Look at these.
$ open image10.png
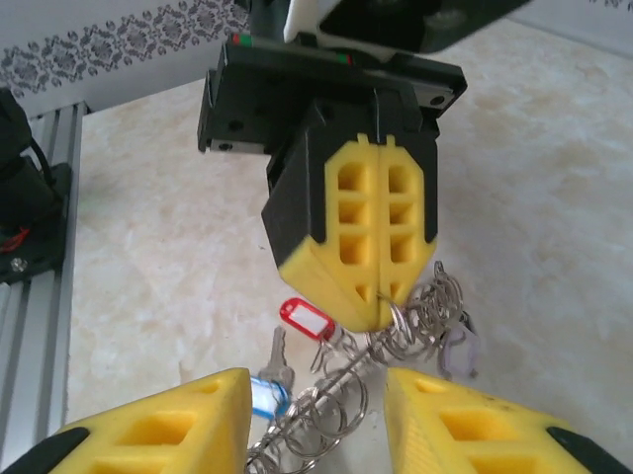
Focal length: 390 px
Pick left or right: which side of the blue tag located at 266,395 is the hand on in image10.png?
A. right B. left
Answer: A.
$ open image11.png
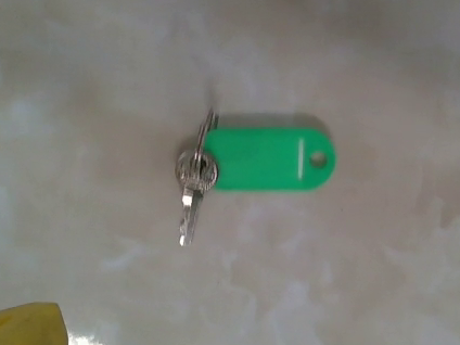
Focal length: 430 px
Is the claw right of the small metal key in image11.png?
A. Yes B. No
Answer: A.
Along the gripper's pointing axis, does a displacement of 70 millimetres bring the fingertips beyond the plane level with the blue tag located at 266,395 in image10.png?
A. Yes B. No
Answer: B.
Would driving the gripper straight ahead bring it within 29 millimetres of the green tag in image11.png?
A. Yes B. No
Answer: A.
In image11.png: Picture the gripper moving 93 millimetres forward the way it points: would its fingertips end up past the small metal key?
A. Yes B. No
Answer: A.
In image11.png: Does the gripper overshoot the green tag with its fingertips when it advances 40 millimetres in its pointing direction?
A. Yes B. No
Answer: B.
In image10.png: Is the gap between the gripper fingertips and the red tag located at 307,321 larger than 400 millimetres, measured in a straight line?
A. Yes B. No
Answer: B.
